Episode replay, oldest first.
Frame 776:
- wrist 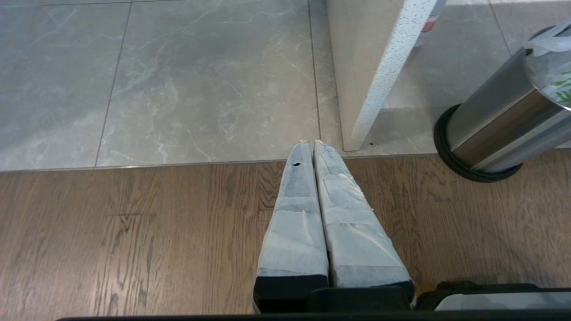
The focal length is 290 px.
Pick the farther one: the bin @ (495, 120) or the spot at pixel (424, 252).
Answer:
the spot at pixel (424, 252)
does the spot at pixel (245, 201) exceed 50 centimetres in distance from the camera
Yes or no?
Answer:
yes
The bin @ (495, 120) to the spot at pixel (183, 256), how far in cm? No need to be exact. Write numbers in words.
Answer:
seventy-nine centimetres
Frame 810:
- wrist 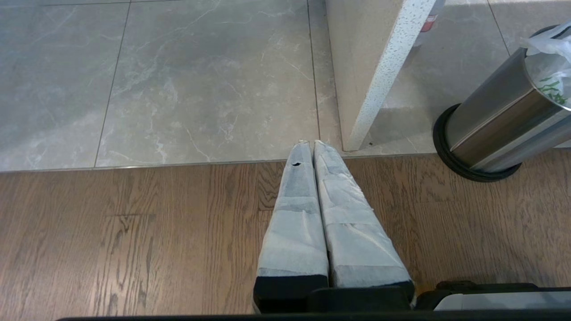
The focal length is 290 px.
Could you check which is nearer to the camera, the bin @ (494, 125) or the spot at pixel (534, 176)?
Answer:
the bin @ (494, 125)
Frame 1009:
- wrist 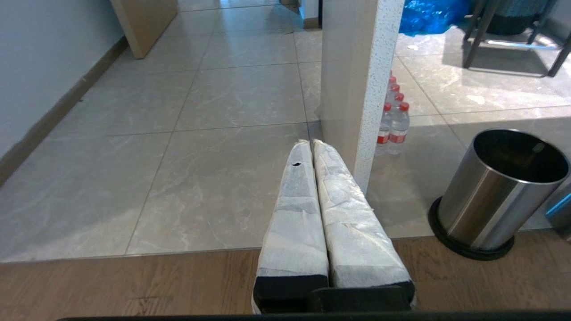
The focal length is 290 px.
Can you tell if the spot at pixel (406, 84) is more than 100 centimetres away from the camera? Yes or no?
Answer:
yes
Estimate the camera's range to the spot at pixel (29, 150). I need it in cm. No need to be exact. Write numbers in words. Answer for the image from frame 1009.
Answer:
one hundred thirty-four centimetres
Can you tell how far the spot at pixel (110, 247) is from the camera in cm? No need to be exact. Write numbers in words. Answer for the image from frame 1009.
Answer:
ninety-four centimetres
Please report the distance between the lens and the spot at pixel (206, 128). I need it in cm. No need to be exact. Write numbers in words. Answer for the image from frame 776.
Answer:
eighty-five centimetres
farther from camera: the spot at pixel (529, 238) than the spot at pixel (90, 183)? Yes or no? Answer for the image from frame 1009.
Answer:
no
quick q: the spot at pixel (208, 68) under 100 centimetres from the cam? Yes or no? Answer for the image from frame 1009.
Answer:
no
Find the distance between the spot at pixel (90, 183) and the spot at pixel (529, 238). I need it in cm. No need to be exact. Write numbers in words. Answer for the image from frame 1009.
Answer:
one hundred fifty-seven centimetres
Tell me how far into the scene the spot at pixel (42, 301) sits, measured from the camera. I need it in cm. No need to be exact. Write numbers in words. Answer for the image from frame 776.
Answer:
sixty-nine centimetres
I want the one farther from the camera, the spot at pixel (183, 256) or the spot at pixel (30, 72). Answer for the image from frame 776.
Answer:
the spot at pixel (30, 72)
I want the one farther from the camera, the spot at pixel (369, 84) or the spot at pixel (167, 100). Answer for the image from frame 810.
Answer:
the spot at pixel (167, 100)
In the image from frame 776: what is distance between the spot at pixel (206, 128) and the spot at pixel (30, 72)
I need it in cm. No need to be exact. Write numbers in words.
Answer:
sixty-four centimetres
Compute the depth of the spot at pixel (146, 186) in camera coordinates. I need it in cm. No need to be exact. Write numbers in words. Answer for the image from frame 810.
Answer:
seventy-eight centimetres
